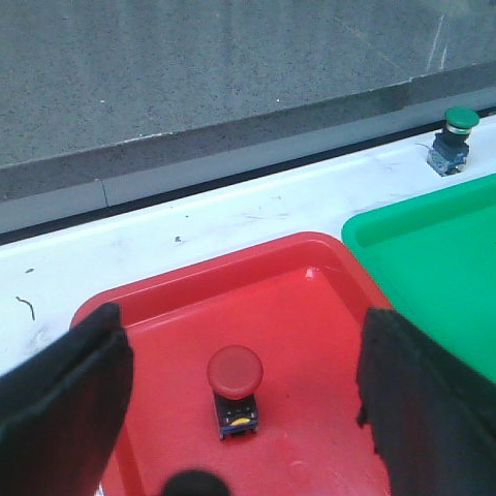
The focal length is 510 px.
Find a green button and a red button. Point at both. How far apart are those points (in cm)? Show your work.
Green button: pixel (461, 118), depth ≈ 58.5 cm
Red button: pixel (234, 367), depth ≈ 34.5 cm
Difference across the image ≈ 33.4 cm
Depth difference = 58.5 − 34.5 = 24.0 cm
Total distance = √(difference across the image² + depth difference²) = √(33.4² + 24.0²) = 41.1 cm
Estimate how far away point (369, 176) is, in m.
0.623
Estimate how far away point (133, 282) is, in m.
0.456
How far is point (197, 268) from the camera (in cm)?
46.9
